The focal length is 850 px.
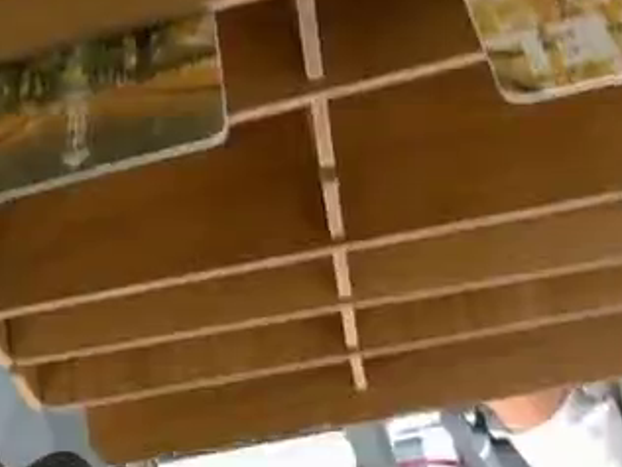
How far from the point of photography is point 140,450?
0.914 feet

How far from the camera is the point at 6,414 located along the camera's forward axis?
1.41 meters

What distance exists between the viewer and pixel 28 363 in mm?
241

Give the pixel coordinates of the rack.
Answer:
[341,198]

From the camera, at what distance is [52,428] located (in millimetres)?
1419
